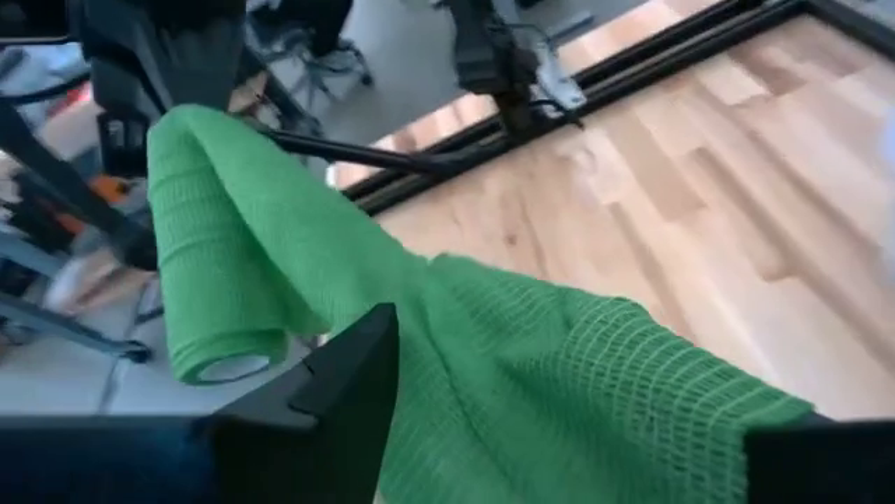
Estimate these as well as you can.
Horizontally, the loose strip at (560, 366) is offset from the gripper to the right.
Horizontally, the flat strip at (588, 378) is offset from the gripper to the right.
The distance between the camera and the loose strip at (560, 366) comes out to 9.6 cm.
